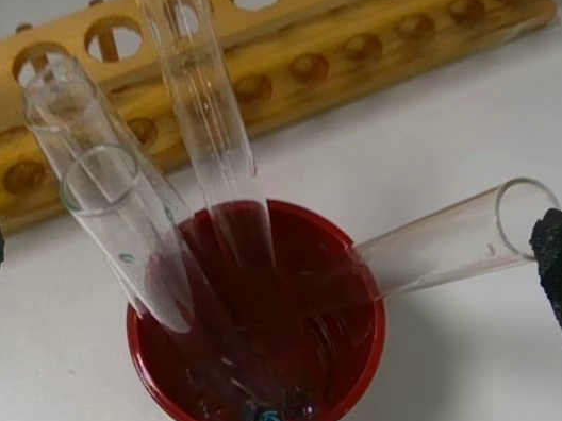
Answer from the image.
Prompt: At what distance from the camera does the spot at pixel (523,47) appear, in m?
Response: Approx. 0.38 m

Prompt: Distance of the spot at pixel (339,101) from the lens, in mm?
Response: Approx. 350 mm

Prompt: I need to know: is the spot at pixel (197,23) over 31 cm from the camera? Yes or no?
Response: No

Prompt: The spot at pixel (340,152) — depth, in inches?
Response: Approx. 14 in

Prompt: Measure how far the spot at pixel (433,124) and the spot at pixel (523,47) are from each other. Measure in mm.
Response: Approx. 69 mm

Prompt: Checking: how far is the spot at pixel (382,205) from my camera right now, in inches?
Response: Approx. 13 in

